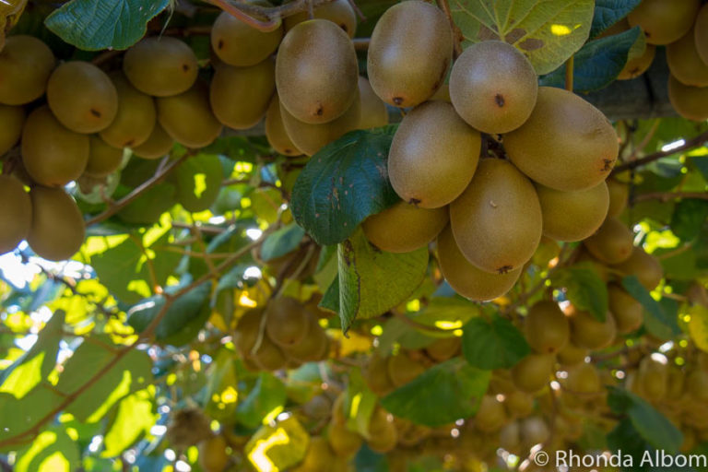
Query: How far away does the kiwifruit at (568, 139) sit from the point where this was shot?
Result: Looks like 53.8cm.
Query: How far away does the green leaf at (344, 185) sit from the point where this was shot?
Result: Looks like 58.9cm.
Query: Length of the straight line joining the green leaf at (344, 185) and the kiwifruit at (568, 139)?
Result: My estimate is 13.2cm.
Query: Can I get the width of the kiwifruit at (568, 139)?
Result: Probably around 5.0cm.
